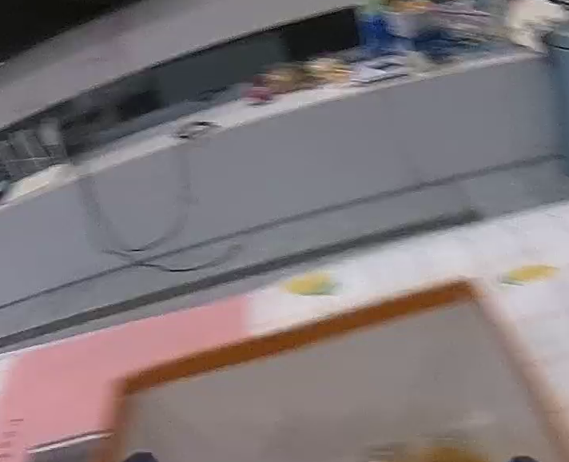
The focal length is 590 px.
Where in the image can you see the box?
(535, 373)

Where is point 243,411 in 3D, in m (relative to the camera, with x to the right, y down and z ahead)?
(-0.025, 0.104, 0.334)

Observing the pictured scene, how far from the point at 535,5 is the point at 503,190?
513 millimetres

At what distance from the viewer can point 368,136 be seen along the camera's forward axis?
4.889 feet

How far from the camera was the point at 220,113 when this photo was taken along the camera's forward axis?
164.3 cm

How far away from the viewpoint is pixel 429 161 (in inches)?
59.84

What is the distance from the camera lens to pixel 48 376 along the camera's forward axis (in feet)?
1.848

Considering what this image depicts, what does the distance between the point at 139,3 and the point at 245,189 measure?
626mm

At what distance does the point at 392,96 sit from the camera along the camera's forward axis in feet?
4.728

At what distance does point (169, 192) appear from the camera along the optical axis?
156.2 centimetres

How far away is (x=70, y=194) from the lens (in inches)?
61.32

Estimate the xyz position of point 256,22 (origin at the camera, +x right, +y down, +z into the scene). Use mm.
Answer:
(-86, -589, 1613)

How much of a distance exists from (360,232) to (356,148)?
22.5 centimetres

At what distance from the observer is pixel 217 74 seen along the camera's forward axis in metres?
1.698

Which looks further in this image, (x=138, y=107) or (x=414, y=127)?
(x=138, y=107)

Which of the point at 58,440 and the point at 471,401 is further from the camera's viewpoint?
the point at 58,440

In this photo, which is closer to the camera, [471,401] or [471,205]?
[471,401]

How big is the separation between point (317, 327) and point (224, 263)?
4.001 ft
